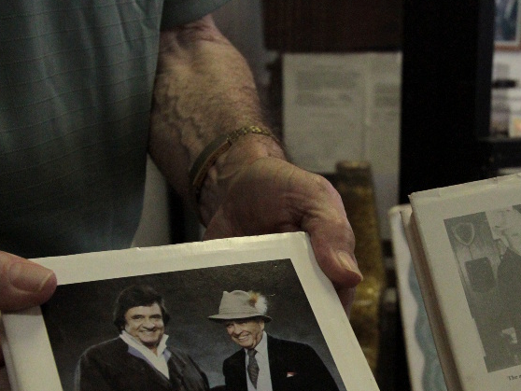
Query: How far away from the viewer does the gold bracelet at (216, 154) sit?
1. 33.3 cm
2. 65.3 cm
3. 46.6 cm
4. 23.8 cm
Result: 2. 65.3 cm
